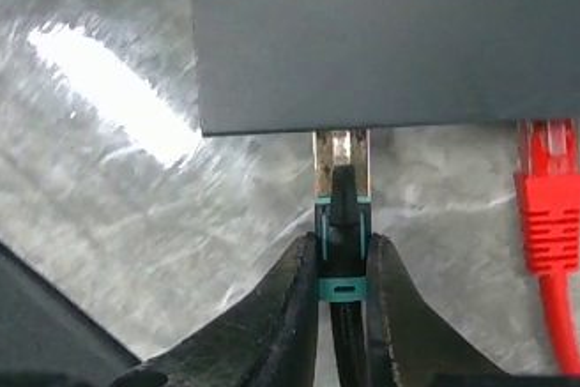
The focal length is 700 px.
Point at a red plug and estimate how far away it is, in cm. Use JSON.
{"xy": [549, 179], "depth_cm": 15.3}
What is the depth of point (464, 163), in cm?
16.0
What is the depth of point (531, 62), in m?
0.126
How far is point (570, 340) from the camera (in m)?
0.161
